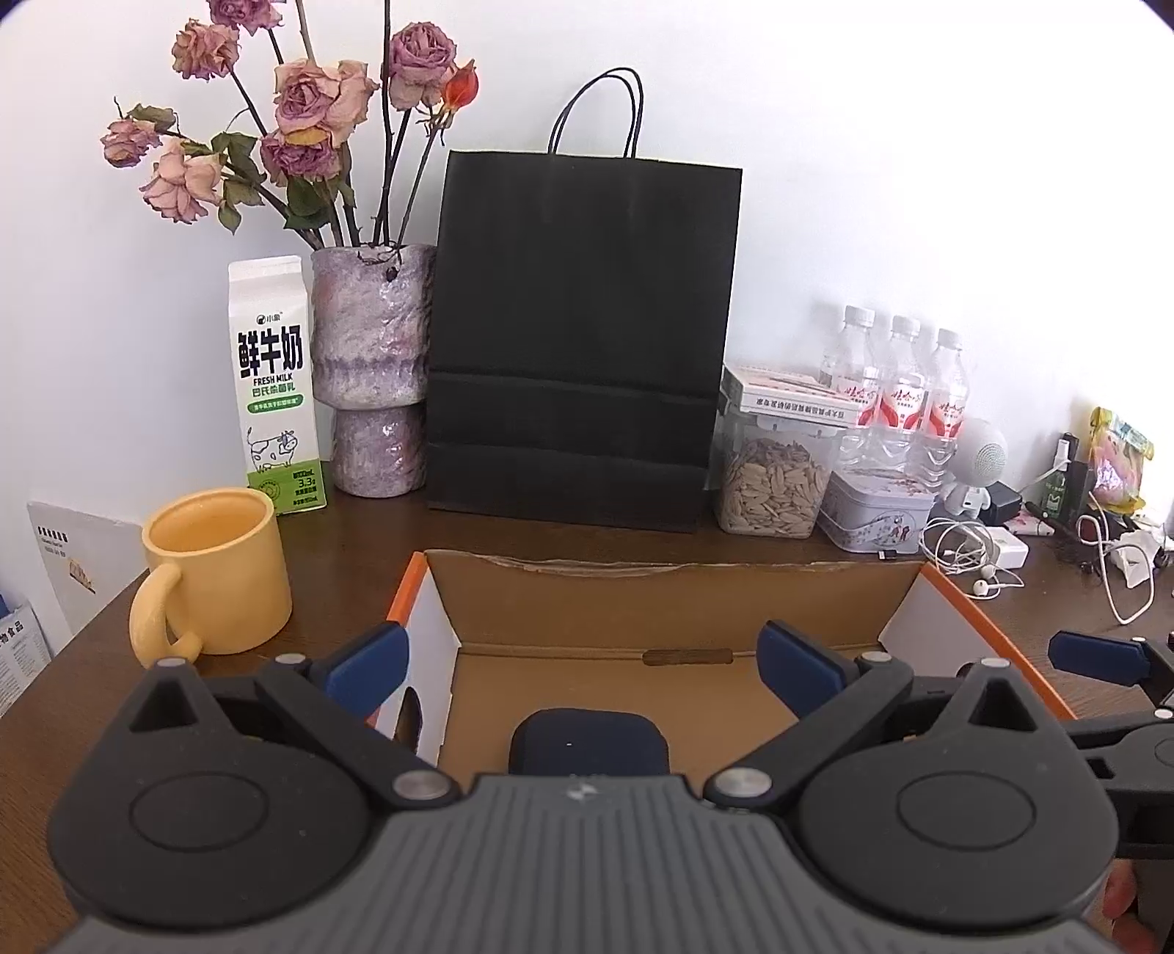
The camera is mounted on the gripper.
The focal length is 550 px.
Query: Suppose the seed jar and the yellow mug swapped spots. In the image, which side of the yellow mug would the seed jar then be on: right or left?
Result: Left.
Query: Assuming identical actual sizes, which would cover fewer pixels: the yellow mug or the seed jar?
Result: The seed jar.
Query: Which of the seed jar or the yellow mug would come nearer the other if slid rightward in the camera's view?
Result: The yellow mug.
Query: Would tapping the tin at (877,511) from the left move it closer to the middle of the image?
Result: No.
Query: If the camera had to face the tin at (877,511) squarely, which way would it rotate, right or left?
Result: Right.
